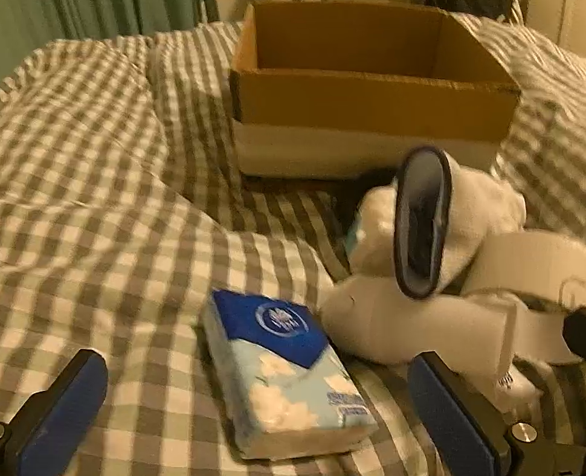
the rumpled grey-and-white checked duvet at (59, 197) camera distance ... 19.7 cm
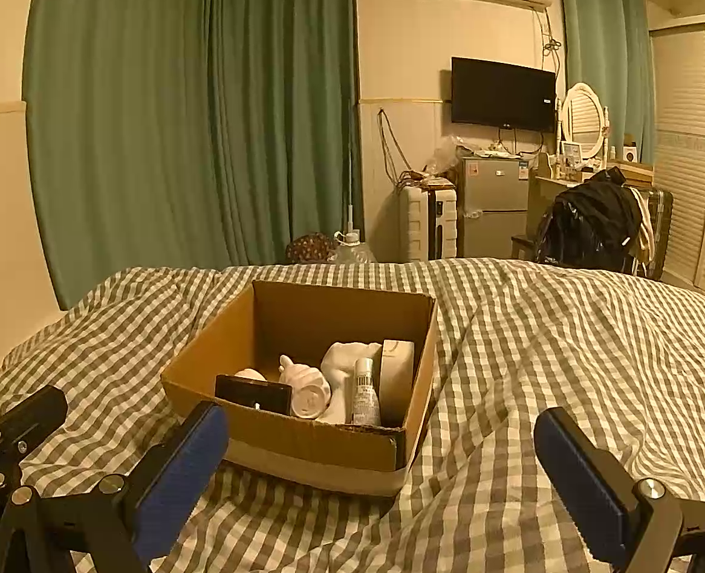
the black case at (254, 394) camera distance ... 31.9 cm
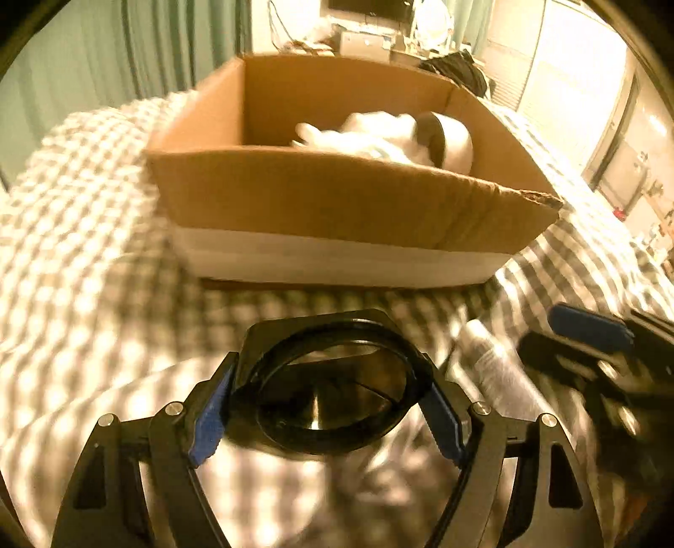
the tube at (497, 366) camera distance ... 12.7 cm
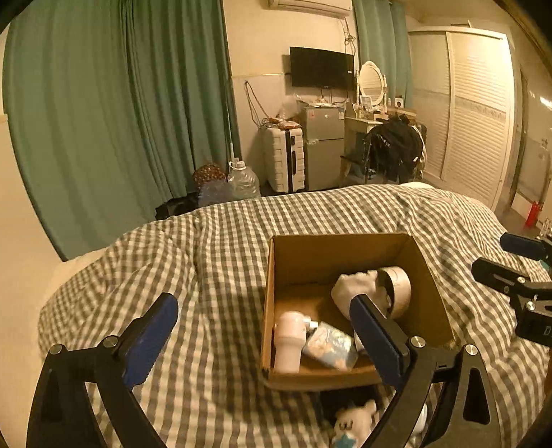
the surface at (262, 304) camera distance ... 32.0 cm
